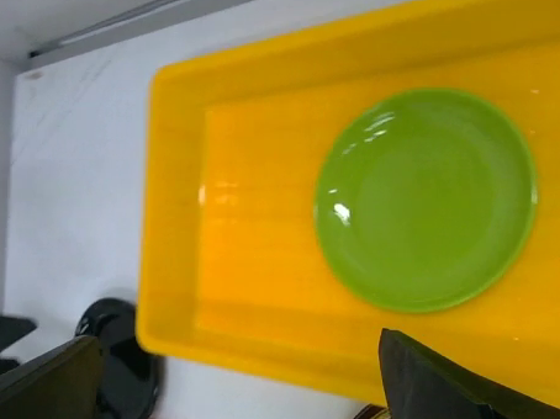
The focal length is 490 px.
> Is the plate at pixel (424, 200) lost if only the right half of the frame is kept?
No
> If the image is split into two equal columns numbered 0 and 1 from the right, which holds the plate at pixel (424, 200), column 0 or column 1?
Column 0
